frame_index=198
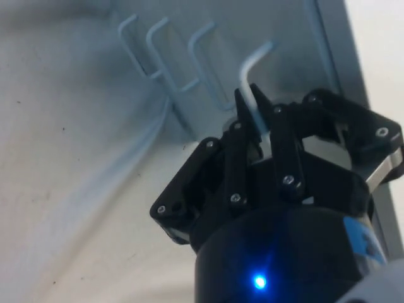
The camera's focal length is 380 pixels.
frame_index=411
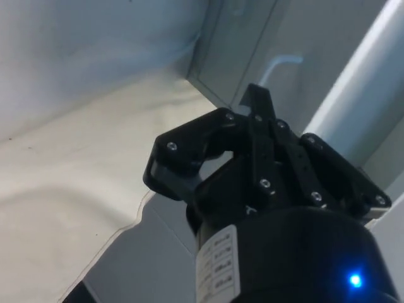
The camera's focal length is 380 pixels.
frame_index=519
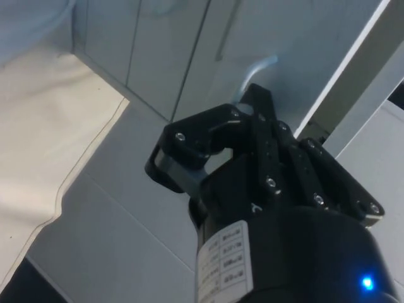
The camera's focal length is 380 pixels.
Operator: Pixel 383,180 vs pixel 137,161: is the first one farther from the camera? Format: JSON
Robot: {"answer": false}
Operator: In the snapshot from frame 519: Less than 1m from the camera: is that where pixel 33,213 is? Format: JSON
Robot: {"answer": true}
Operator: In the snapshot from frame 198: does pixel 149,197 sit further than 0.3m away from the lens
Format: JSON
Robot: {"answer": true}
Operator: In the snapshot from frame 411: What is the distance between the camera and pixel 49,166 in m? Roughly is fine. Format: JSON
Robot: {"answer_m": 0.54}
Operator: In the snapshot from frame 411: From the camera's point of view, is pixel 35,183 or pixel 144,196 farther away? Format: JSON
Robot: {"answer": "pixel 144,196"}
